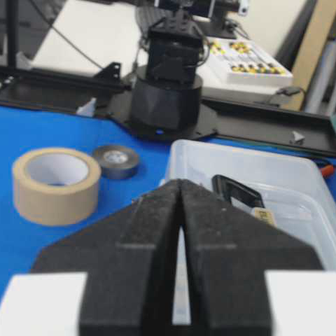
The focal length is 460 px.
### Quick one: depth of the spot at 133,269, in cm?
8.2 centimetres.

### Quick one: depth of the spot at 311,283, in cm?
7.7 centimetres.

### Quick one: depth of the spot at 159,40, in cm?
68.1 centimetres.

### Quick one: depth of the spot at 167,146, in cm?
73.8 centimetres.

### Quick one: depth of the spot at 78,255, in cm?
8.6 centimetres.

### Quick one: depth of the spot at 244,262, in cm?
8.2 centimetres.

